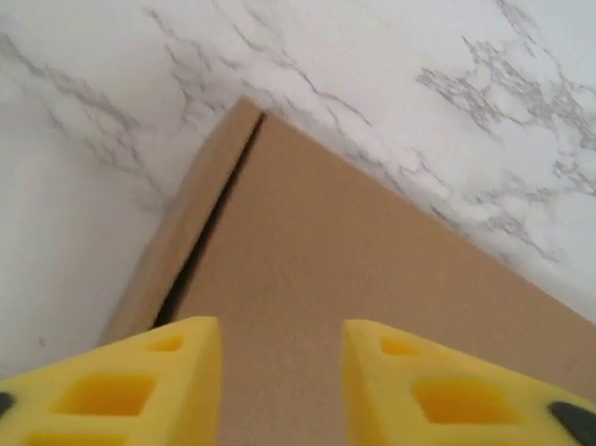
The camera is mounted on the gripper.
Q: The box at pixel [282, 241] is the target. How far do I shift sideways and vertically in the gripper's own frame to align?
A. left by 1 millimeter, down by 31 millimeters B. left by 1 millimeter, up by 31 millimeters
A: A
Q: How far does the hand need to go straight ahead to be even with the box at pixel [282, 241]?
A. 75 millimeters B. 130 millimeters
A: A
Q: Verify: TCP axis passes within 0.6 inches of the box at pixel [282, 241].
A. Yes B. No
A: B
